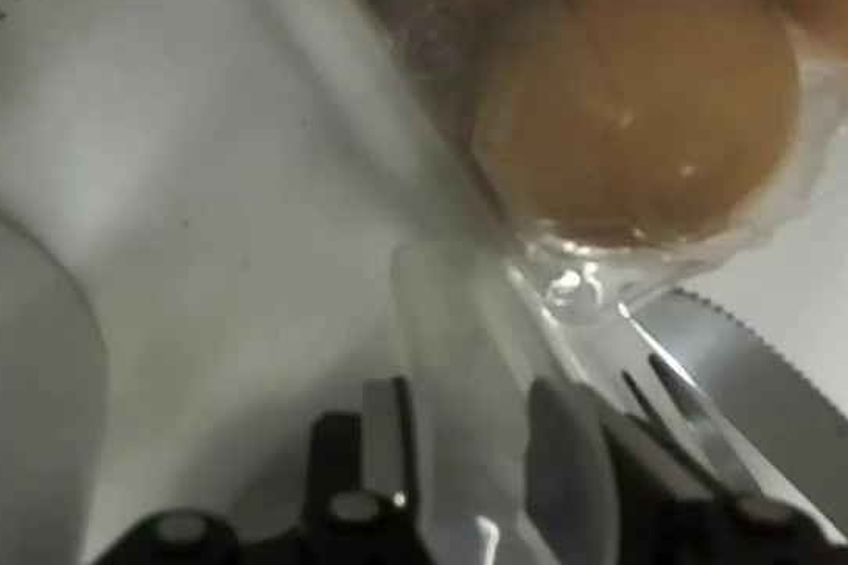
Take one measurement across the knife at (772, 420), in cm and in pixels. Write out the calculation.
Real span ≈ 1.6 cm
Edge pixels: (750, 442), (811, 384)
Span in the image = √((811 - 750)² + (442 - 384)²) = 84 px
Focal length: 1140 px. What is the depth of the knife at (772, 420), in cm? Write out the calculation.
Depth = focal length × real span / span in the image = 1140 × 1.6 / 84 = 21.7 cm
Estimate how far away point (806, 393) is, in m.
0.228
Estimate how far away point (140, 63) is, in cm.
20.0
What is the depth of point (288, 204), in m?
0.211
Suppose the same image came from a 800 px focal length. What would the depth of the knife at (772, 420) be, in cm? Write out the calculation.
Depth = focal length × real span / span in the image = 800 × 1.6 / 84 = 15.2 cm
